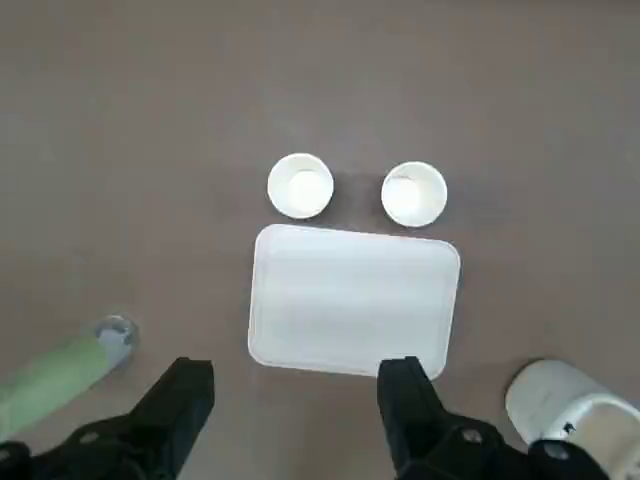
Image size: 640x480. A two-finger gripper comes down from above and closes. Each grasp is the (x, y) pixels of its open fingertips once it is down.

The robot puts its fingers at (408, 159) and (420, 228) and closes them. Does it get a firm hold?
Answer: Yes

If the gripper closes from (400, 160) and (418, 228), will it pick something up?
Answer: Yes

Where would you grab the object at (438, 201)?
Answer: [[409, 230], [410, 158]]

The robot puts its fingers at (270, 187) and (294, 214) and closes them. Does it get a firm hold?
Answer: No

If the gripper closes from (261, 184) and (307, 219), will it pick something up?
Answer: Yes

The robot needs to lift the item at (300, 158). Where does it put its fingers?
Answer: [[265, 199], [313, 150]]

